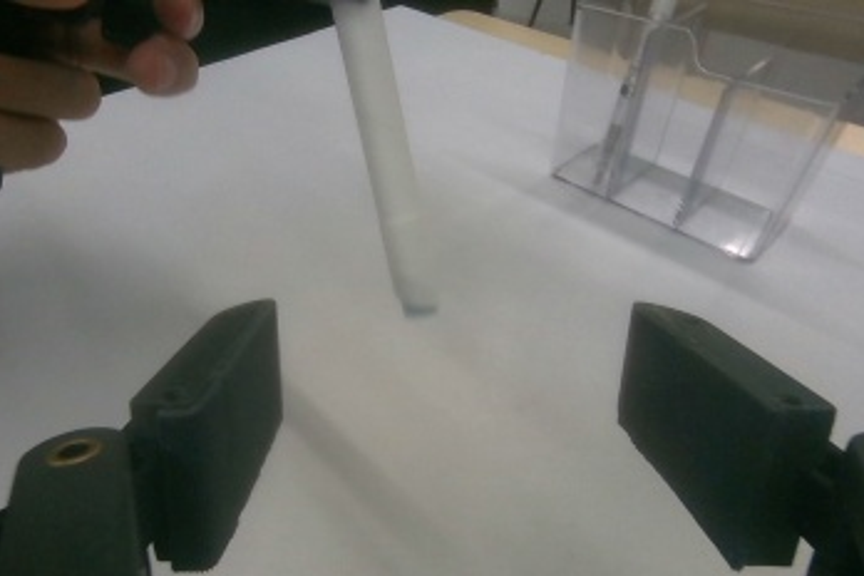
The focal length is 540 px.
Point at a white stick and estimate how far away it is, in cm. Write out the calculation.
Position in the image: (381, 157)
Opposite edges: (365, 160), (408, 150)
Apparent size = √((408 - 365)² + (160 - 150)²) = 44 px
Actual size ≈ 1.2 cm
Depth = focal length · actual size / apparent size = 540 · 1.2 / 44 = 14.7 cm
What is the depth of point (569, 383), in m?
0.227
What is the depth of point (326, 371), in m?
0.236
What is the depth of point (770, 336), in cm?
24.2
